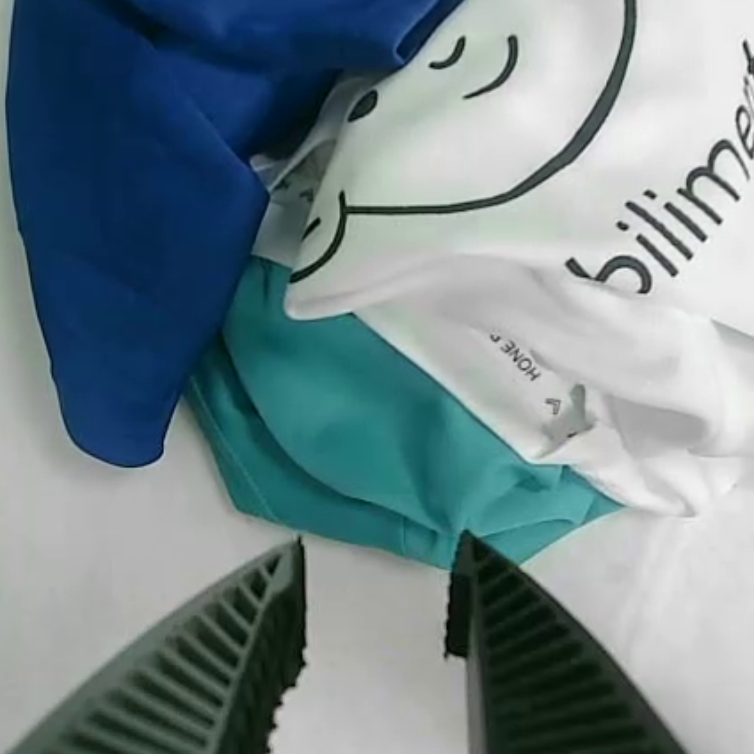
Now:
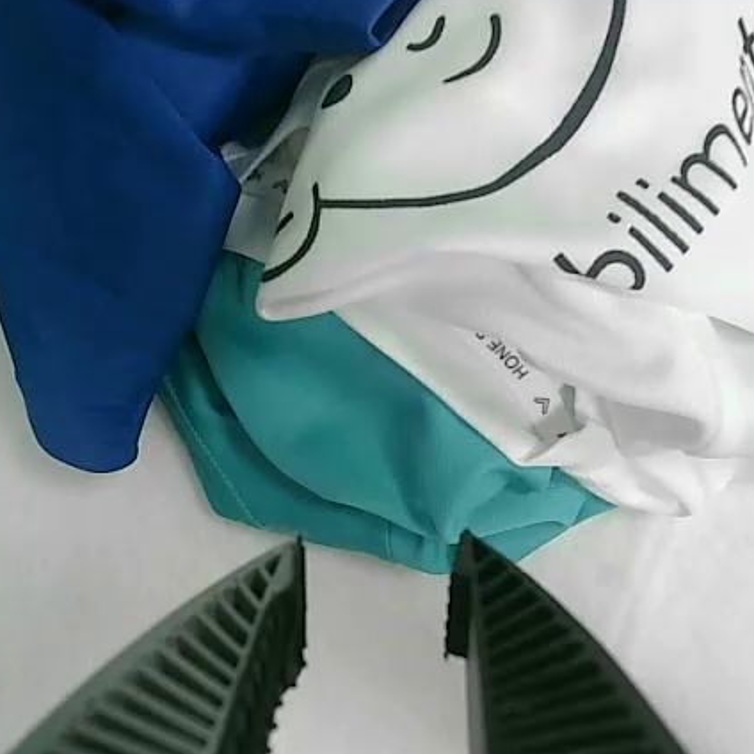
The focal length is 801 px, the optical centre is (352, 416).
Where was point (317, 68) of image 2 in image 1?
[343, 85]
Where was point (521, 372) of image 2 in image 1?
[534, 374]
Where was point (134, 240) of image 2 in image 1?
[167, 244]
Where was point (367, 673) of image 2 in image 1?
[380, 666]
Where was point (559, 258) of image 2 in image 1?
[570, 263]
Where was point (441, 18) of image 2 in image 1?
[462, 39]
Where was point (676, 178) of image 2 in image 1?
[682, 190]
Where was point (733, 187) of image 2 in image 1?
[736, 198]
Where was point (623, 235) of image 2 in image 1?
[631, 242]
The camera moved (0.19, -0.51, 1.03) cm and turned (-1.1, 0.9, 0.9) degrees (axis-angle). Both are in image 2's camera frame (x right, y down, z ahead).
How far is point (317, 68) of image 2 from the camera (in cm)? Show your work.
In image 1: (343, 85)
Lens distortion: small
Without the rotation = (343, 85) rotated by (1.1, -0.9, -0.9) degrees = (325, 67)
Shift in x = 325 - 317 = 8 px, too small to triangulate
Depth by eye ≈ 21.1 cm
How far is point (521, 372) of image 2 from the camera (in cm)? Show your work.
In image 1: (534, 374)
Lens distortion: small
Without the rotation = (534, 374) rotated by (1.1, -0.9, -0.9) degrees = (520, 356)
Shift in y = 356 - 372 = -16 px
Pixels from centre = 356 - 416 = -60 px
Depth = (focal length × move down - pixels from centre × move ahead) / shift = (801 × (-0.51) - (-60) × 1.03) / (-16) = (-408.51 - (-61.8)) / (-16) = -346.71 / (-16) = 21.7 cm
